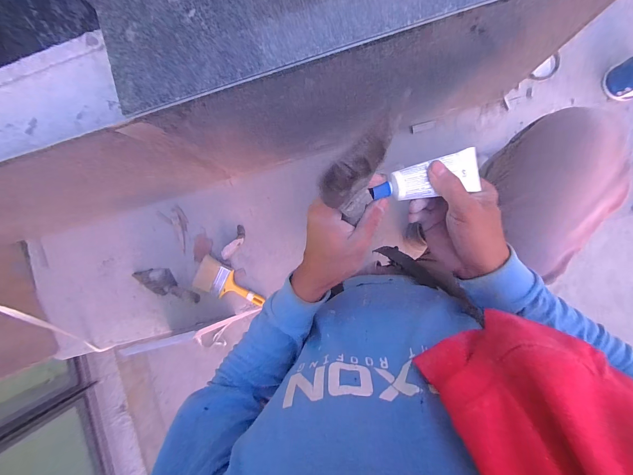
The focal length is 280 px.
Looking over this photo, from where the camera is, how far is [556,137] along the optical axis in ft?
1.18

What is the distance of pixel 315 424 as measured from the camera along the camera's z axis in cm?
21.9

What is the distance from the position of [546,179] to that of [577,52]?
0.72 m

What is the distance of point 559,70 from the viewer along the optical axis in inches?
31.06

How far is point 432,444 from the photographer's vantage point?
0.19 metres

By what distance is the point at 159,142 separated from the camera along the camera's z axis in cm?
53.4

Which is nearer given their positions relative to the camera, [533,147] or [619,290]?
[533,147]

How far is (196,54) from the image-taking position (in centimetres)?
42.5

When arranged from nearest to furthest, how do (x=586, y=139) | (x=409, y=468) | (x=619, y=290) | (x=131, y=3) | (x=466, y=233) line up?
(x=409, y=468)
(x=466, y=233)
(x=586, y=139)
(x=131, y=3)
(x=619, y=290)

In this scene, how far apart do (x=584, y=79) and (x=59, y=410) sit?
2.05 meters

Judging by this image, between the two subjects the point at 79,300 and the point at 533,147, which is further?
the point at 79,300

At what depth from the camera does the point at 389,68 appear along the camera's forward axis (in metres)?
0.48

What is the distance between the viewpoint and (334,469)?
0.612 ft

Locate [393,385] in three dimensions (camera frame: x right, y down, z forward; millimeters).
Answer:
(66, 128, 245)

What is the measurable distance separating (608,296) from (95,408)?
2.45m

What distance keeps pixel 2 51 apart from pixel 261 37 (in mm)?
1197

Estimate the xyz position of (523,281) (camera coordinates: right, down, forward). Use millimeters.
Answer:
(213, 45, 293)

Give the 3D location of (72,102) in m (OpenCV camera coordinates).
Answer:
(-0.438, -0.241, 0.510)

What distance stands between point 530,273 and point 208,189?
81.6 centimetres

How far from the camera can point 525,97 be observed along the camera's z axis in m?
0.80

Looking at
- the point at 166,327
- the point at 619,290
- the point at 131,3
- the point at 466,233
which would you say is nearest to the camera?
the point at 466,233

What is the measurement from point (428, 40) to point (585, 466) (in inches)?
19.84

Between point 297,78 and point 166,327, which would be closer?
point 297,78
